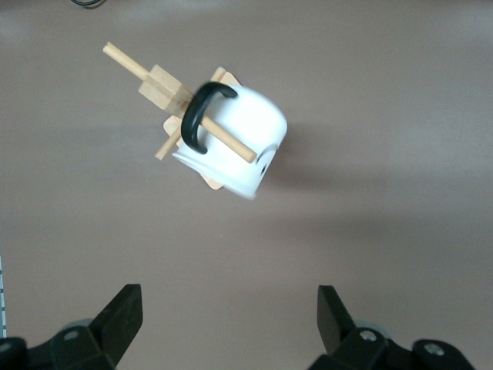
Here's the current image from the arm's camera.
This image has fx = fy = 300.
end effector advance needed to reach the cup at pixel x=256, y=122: 11.5 cm.
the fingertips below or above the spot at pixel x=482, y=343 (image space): Above.
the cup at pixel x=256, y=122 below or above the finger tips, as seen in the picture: Above.
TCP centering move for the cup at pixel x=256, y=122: 1.7 cm right; 11.2 cm up.
